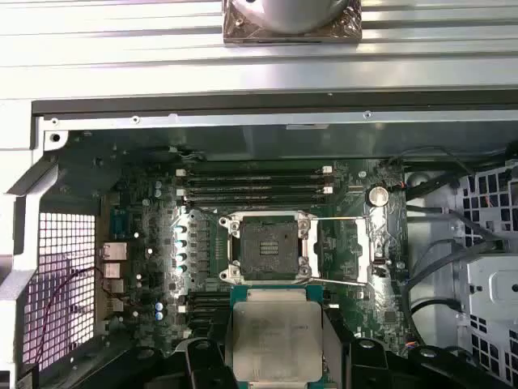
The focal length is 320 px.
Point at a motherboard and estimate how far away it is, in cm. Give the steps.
Position in the image: (204, 227)
Edges: (126, 256), (407, 254)
Apparent size = √((407 - 126)² + (256 - 254)²) = 281 px
Real size ≈ 28.5 cm
Depth = focal length × real size / apparent size = 320 × 28.5 / 281 = 32.5 cm
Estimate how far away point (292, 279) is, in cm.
32.4
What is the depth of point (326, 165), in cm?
33.5
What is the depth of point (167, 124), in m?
0.191
